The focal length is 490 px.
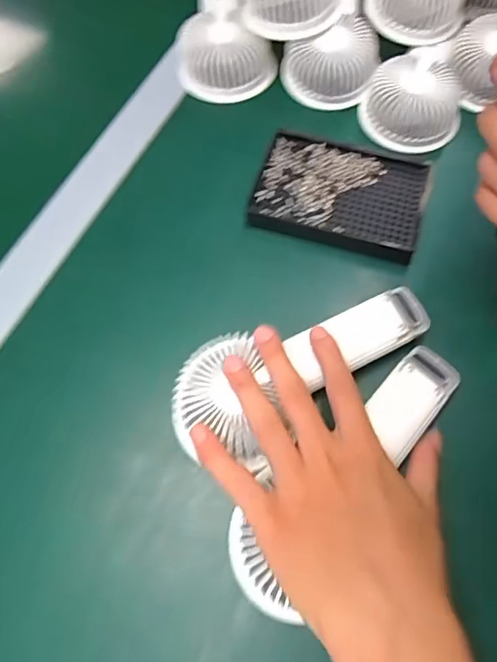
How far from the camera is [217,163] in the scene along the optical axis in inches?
18.68

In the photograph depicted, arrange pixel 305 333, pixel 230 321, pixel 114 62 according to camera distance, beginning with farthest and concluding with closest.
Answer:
pixel 114 62, pixel 230 321, pixel 305 333

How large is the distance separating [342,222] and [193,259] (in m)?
0.195

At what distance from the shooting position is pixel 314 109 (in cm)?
43.8

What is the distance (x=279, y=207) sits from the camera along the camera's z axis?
388mm

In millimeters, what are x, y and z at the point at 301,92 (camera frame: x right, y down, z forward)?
(50, -223, 435)

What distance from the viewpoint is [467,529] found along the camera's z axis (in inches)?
12.76

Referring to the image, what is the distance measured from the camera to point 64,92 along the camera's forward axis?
2.413 ft

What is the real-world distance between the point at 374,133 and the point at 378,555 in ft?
1.112

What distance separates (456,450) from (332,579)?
154mm

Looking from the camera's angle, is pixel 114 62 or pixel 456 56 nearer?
pixel 456 56

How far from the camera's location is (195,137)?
17.98 inches

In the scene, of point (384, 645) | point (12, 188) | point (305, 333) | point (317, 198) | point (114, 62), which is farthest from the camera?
point (12, 188)

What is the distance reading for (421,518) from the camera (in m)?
0.257

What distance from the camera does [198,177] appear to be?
1.573 feet

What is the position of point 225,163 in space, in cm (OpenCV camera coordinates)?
(-2.0, -16.6, 47.5)

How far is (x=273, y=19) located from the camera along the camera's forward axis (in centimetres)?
40.1

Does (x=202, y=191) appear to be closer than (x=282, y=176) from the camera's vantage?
No

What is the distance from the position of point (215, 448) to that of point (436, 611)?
0.444 feet

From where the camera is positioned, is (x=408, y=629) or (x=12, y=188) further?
(x=12, y=188)

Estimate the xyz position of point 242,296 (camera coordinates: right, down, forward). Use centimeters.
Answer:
(-0.3, -4.1, 55.0)

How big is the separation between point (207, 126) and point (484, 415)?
0.346 metres

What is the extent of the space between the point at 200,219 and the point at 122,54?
335mm
